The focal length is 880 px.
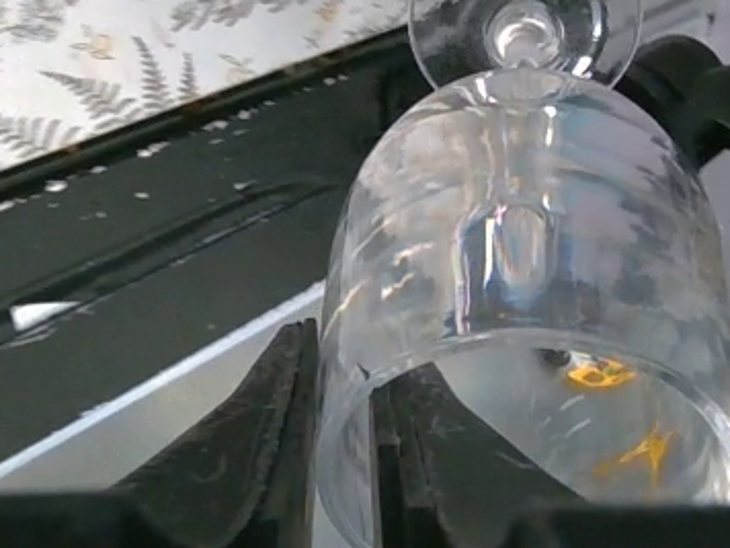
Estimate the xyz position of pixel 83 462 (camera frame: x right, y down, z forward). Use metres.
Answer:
(-0.139, 0.093, 0.438)

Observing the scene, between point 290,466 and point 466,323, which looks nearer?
point 290,466

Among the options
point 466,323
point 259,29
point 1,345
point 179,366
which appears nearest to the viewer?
point 466,323

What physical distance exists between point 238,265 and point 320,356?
1.116 ft

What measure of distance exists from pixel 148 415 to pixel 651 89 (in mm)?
308

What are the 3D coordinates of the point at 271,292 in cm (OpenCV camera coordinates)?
(-5.1, 1.0, 48.6)

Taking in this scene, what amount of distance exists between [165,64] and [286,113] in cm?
7.8

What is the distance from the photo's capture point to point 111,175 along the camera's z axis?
0.388 meters

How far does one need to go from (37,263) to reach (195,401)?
0.437 ft

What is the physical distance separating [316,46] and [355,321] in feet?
1.126

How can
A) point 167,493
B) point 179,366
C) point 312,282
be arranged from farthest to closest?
point 312,282 > point 179,366 > point 167,493

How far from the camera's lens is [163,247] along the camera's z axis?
0.424m

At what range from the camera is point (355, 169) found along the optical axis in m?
0.497

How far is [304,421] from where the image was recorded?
3.99 inches

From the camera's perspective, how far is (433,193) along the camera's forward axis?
0.131 meters

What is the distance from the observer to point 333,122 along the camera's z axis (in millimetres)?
472

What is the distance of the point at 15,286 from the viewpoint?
0.375 m

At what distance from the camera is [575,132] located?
0.140 m

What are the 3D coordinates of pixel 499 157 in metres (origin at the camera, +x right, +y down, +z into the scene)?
(0.021, -0.018, 0.135)

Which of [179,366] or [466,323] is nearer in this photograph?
[466,323]

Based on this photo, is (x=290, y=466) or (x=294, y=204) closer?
(x=290, y=466)

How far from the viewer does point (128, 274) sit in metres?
0.415

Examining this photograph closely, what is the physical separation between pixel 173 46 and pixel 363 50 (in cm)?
12.7
